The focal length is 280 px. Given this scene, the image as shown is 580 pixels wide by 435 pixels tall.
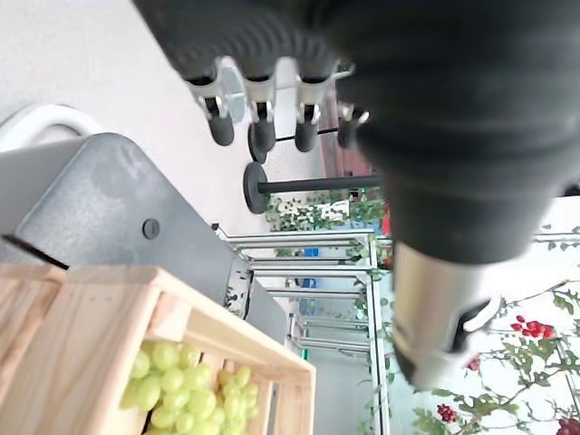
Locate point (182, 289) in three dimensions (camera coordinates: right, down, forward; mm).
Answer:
(-67, 34, 168)

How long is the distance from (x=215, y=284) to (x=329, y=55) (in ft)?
1.411

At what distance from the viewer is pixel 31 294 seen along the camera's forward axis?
6.71 inches

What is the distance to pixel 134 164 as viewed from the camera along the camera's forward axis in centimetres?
33.1

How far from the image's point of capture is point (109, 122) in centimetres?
82.6

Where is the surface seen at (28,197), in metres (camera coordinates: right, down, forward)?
(-0.232, -0.031, 0.246)

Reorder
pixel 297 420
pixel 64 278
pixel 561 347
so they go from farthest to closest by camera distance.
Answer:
1. pixel 561 347
2. pixel 297 420
3. pixel 64 278

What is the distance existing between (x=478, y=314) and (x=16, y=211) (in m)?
0.326

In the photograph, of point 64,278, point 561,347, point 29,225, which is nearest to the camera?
point 64,278

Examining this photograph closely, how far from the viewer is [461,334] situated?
9.0 centimetres

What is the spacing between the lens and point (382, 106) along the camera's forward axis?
0.215ft

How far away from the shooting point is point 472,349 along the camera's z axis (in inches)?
3.70

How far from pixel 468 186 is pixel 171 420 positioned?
36.0cm

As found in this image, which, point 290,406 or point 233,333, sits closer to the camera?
point 233,333

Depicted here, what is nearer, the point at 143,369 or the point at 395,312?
the point at 395,312

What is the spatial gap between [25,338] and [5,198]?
0.171m

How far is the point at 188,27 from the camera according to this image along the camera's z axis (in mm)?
78

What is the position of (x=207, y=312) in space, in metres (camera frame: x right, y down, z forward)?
(-0.061, 0.055, 0.194)

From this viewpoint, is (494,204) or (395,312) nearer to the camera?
(494,204)

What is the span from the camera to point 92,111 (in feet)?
2.553

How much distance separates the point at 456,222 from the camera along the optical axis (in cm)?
6.8

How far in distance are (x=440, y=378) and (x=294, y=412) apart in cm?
44.8

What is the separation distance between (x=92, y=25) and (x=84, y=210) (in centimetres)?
84.4
